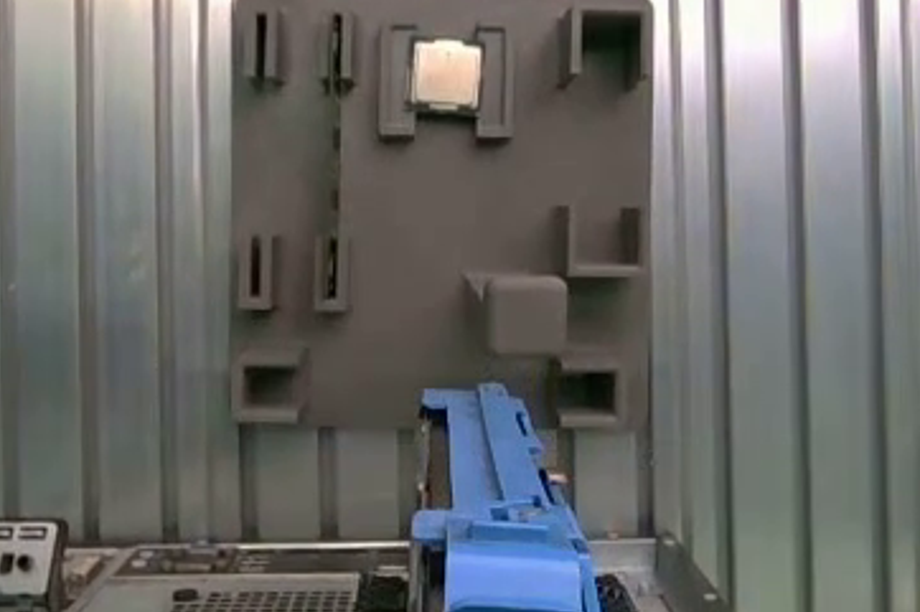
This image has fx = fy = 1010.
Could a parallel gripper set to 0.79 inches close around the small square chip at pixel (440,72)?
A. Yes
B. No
B
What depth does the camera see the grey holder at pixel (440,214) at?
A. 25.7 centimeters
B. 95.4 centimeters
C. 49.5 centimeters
C
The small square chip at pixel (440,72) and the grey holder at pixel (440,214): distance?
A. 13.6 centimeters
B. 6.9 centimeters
B
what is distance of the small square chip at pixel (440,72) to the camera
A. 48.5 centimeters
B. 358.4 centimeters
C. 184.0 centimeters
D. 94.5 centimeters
A
